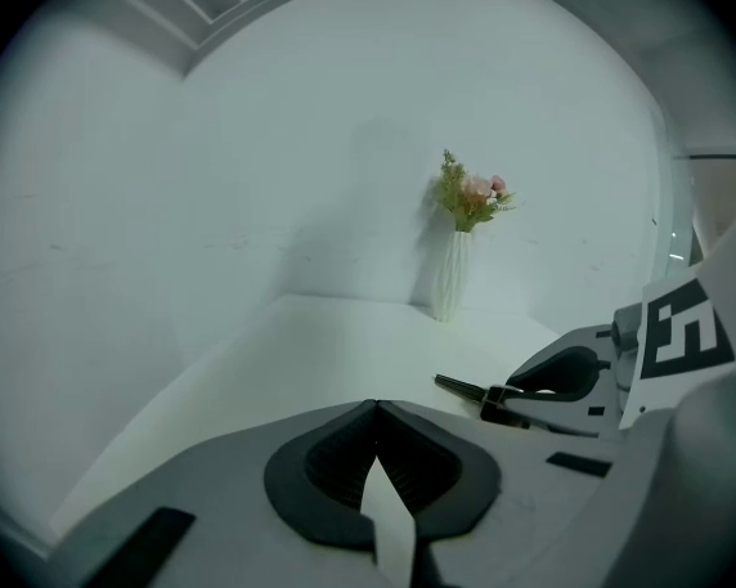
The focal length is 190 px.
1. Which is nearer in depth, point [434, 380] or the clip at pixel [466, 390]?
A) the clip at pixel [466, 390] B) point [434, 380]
A
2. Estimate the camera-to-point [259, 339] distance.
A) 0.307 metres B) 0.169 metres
A
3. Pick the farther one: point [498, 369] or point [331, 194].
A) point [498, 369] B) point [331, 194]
B
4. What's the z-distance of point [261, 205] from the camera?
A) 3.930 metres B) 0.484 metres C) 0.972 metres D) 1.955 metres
B
